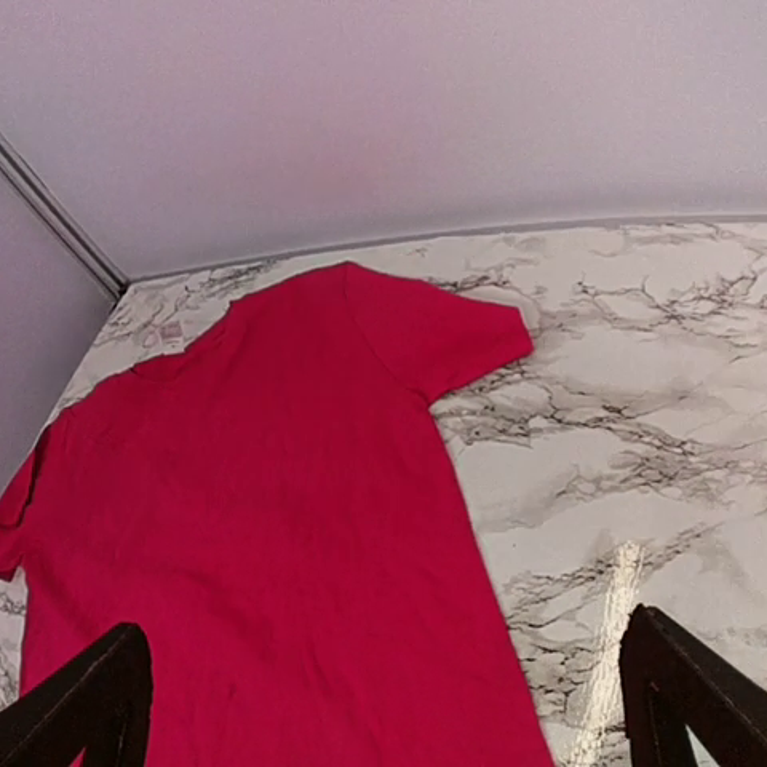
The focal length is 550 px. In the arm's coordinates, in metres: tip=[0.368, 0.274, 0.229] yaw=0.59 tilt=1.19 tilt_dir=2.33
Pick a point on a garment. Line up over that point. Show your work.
Garment: at (250, 499)
Where the gripper would land: (539, 718)
Offset right in the image ≈ -0.202 m
Offset up in the image ≈ 0.181 m
Image right, in the arm's axes = (cos(yaw), sin(yaw)) = (cos(0.59), sin(0.59)) = (0.831, 0.556)
Image up, in the arm's axes = (-sin(yaw), cos(yaw)) = (-0.556, 0.831)
Move = offset right × image right + offset up × image up = -0.202 × (0.831, 0.556) + 0.181 × (-0.556, 0.831) = (-0.268, 0.038) m
Goal = tip + move = (0.368, 0.274) + (-0.268, 0.038) = (0.100, 0.312) m
Distance to move = √((-0.268)² + 0.038²) = 0.271 m
Lined up before moving (within 0.02 m)? 0.271 ≥ 0.02, so no
